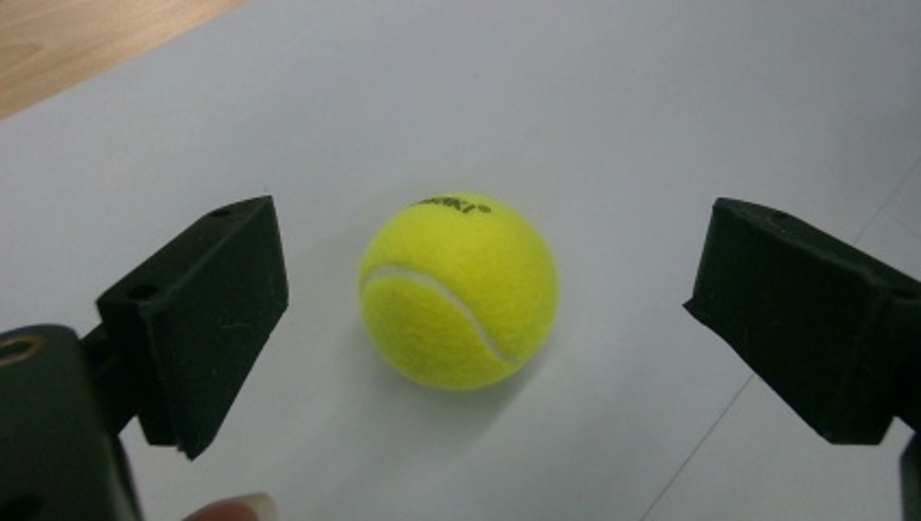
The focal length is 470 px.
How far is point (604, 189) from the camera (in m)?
0.220
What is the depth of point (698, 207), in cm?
22.2
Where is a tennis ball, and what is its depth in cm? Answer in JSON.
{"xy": [459, 272], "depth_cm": 13.2}
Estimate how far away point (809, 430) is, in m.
0.188
